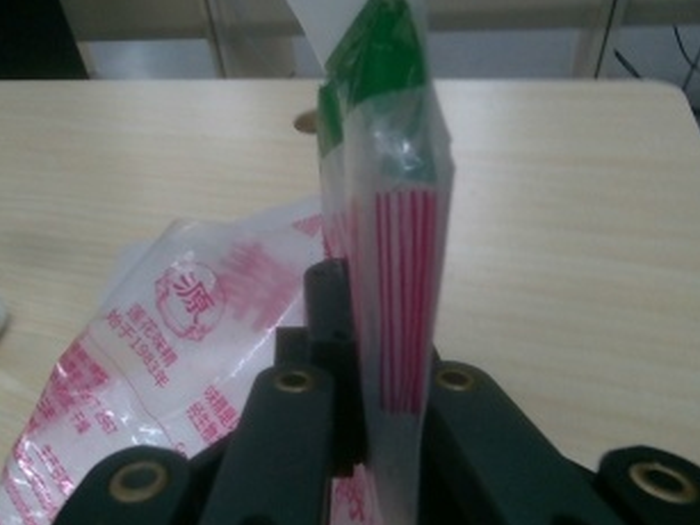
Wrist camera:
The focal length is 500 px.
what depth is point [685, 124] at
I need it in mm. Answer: Depth: 359 mm.
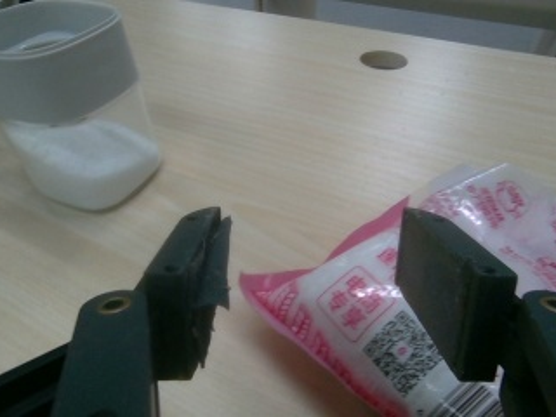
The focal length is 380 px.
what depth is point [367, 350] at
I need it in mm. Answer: Depth: 138 mm.
